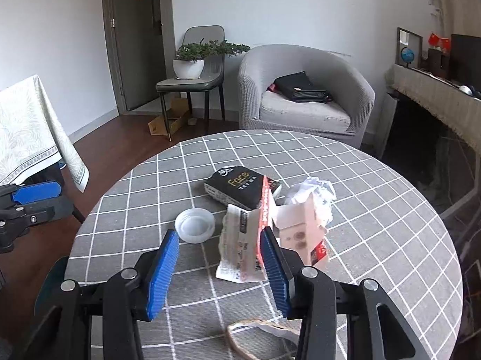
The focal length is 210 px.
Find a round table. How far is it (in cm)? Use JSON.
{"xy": [393, 185], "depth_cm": 24.8}
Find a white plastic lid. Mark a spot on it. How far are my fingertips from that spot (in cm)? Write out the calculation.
Where the fingertips would meet: pixel (220, 235), depth: about 12.9 cm
White plastic lid: pixel (194, 225), depth: about 21.7 cm
Forward = object depth - fingertip depth = 21.7 - 12.9 = 8.8 cm
Right of the fingertips: about -2.6 cm
Down from the fingertips: about 1.4 cm
Total distance = sqrt(forward^2 + right^2 + down^2) = sqrt(8.8^2 + (-2.6)^2 + 1.4^2) = 9.3 cm
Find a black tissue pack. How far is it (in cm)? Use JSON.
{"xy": [237, 185], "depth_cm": 23.1}
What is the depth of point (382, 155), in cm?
118.4
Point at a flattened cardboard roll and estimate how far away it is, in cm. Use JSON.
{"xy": [261, 342], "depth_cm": 12.0}
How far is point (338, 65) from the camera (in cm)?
102.6
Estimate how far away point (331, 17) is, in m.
1.025
